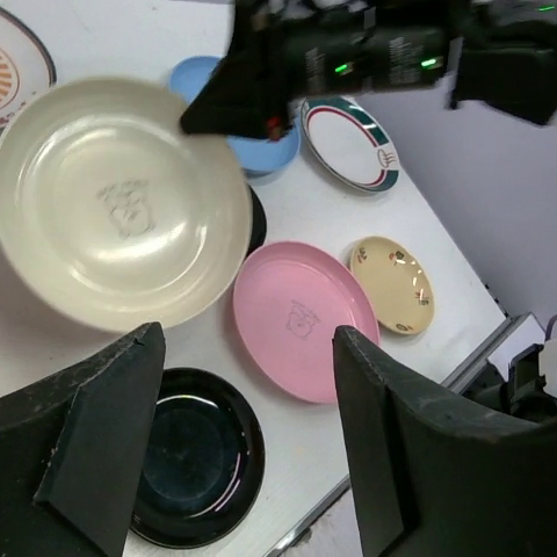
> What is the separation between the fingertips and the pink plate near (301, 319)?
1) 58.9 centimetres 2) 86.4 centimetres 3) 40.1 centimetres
3
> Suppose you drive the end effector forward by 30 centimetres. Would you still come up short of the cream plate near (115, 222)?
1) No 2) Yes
1
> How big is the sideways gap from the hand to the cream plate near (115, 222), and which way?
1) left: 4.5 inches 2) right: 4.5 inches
1
